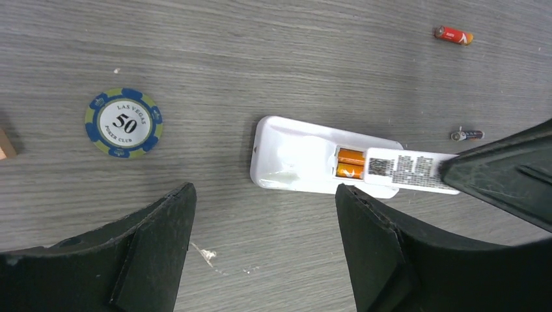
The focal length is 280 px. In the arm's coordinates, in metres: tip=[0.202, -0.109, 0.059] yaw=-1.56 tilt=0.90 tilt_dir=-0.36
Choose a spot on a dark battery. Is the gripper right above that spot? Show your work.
Dark battery: at (474, 134)
Where the gripper would land: (240, 180)
Error right in the image ≈ 0.248 m
Error up in the image ≈ 0.034 m
Image right, in the arm's axes = (cos(yaw), sin(yaw)) = (cos(-1.56), sin(-1.56)) = (0.011, -1.000)
Image up, in the arm's axes = (-sin(yaw), cos(yaw)) = (1.000, 0.011)
Move = error right × image right + error up × image up = 0.248 × (0.011, -1.000) + 0.034 × (1.000, 0.011) = (0.037, -0.248) m
Target = tip + move = (0.202, -0.109) + (0.037, -0.248) = (0.239, -0.357) m
Distance to move = √(0.037² + (-0.248)²) = 0.251 m
Lined up (within 0.02 m)? 0.251 ≥ 0.02, so no
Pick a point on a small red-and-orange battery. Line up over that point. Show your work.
Small red-and-orange battery: at (349, 156)
Where the gripper would land: (240, 180)
Error right in the image ≈ 0.076 m
Error up in the image ≈ 0.016 m
Image right, in the arm's axes = (cos(yaw), sin(yaw)) = (cos(-1.56), sin(-1.56)) = (0.011, -1.000)
Image up, in the arm's axes = (-sin(yaw), cos(yaw)) = (1.000, 0.011)
Move = error right × image right + error up × image up = 0.076 × (0.011, -1.000) + 0.016 × (1.000, 0.011) = (0.017, -0.076) m
Target = tip + move = (0.202, -0.109) + (0.017, -0.076) = (0.219, -0.185) m
Distance to move = √(0.017² + (-0.076)²) = 0.078 m
Lined up before the move (within 0.02 m)? 0.078 ≥ 0.02, so no
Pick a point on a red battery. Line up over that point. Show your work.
Red battery: at (451, 35)
Where the gripper would land: (240, 180)
Error right in the image ≈ 0.201 m
Error up in the image ≈ 0.126 m
Image right, in the arm's axes = (cos(yaw), sin(yaw)) = (cos(-1.56), sin(-1.56)) = (0.011, -1.000)
Image up, in the arm's axes = (-sin(yaw), cos(yaw)) = (1.000, 0.011)
Move = error right × image right + error up × image up = 0.201 × (0.011, -1.000) + 0.126 × (1.000, 0.011) = (0.128, -0.200) m
Target = tip + move = (0.202, -0.109) + (0.128, -0.200) = (0.330, -0.309) m
Distance to move = √(0.128² + (-0.200)²) = 0.237 m
Lined up before the move (within 0.02 m)? 0.237 ≥ 0.02, so no
